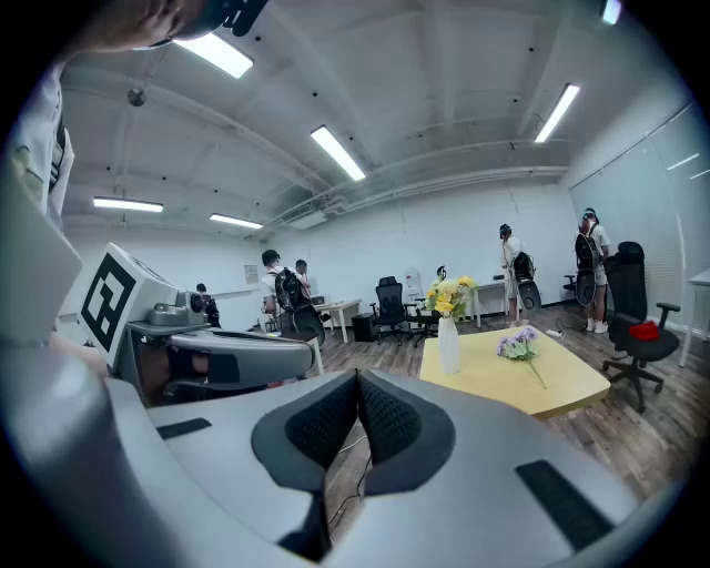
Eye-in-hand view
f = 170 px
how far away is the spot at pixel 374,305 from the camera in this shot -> 10.8 ft.
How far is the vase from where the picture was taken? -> 1.8 ft.
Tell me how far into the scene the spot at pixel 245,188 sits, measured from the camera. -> 10.3 ft.
